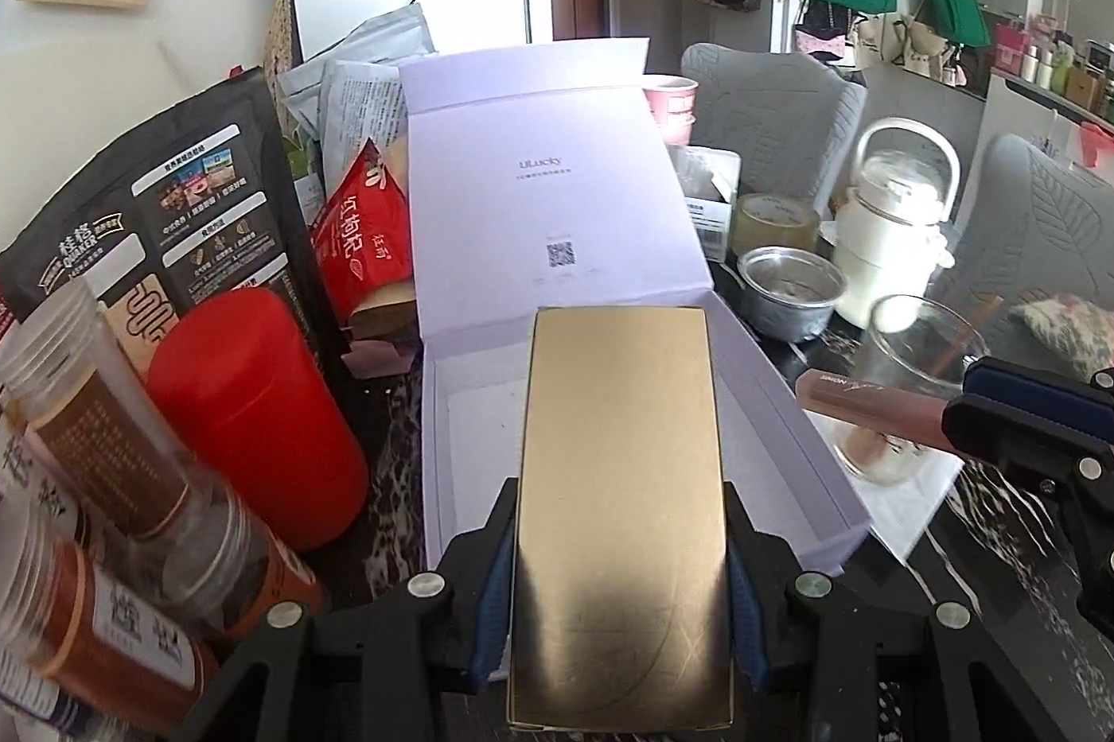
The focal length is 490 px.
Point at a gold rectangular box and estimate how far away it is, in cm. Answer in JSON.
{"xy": [622, 614], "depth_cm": 8.8}
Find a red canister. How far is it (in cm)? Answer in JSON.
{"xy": [233, 377], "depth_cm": 18.3}
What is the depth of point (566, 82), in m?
0.394
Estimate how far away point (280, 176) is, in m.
0.261
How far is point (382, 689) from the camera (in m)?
0.052
